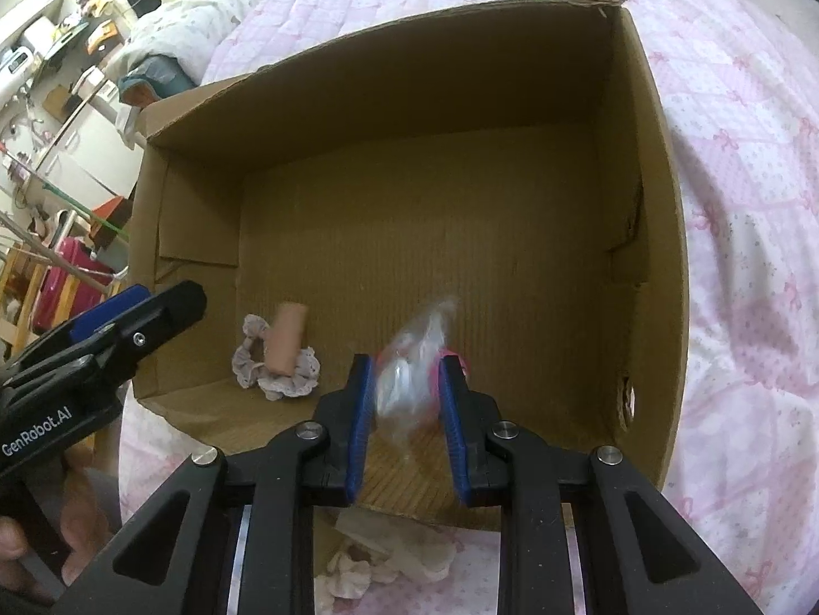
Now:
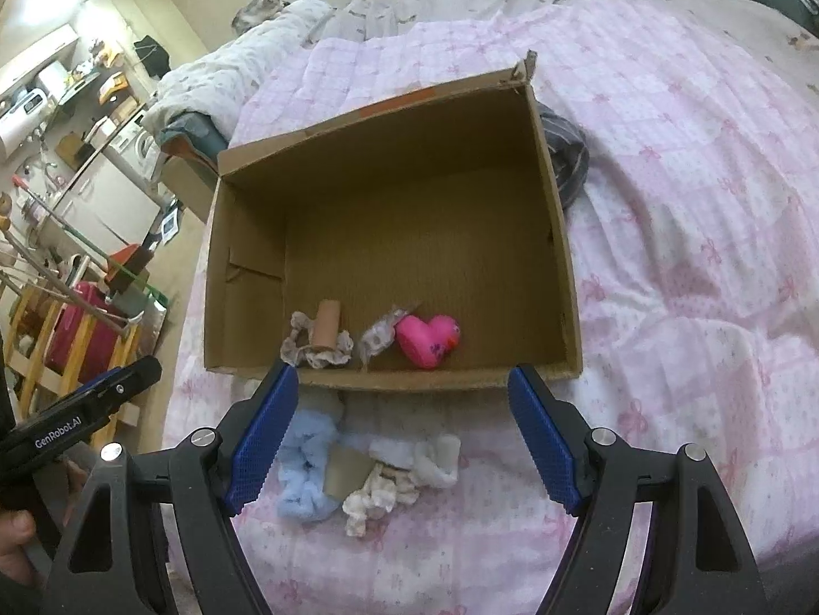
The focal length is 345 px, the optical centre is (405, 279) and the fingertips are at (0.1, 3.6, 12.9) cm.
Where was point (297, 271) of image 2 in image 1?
[255, 257]
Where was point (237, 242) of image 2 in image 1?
[170, 223]
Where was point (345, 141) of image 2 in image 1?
[325, 73]
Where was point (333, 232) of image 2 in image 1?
[302, 204]
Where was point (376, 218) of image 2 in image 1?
[362, 188]
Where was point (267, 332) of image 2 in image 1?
[215, 338]
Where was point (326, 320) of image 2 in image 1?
[284, 334]
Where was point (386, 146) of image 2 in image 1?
[383, 83]
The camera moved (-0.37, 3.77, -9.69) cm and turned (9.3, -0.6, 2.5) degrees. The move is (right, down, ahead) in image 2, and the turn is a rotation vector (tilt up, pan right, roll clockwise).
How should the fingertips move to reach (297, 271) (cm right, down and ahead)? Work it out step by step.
Same point in image 1: (255, 257)
Lens distortion: small
With the camera's turn undone = (255, 257) rotated by (-9.3, 0.6, -2.5) degrees = (259, 320)
Parallax in y = 320 − 271 = 49 px
Pixels from centre = 320 − 279 = 41 px
Depth = (focal length × move down − pixels from centre × move ahead) / parallax = (345 × 3.77 − 41 × (-9.69)) / 49 = (1300.65 − (-397.29)) / 49 = 1697.94 / 49 = 34.7 cm
Right of the camera ≈ -11.3 cm
Down from the camera ≈ -0.8 cm
From the fingertips = (right, down, depth) − fingertips = (-11.3, -0.8, 34.7) − (0.1, 3.6, 12.9) = (-11.4, -4.4, 21.8) cm
Between the fingers? no
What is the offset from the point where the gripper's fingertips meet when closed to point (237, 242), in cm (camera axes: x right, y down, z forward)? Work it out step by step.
Same point in image 1: (170, 223)
Lens distortion: too large to triangulate
Depth by eye ≈ 30.1 cm
Right of the camera ≈ -16.2 cm
Down from the camera ≈ -3.5 cm
From the fingertips = (right, down, depth) − fingertips = (-16.2, -3.5, 30.1) − (0.1, 3.6, 12.9) = (-16.3, -7.1, 17.2) cm
Between the fingers? no
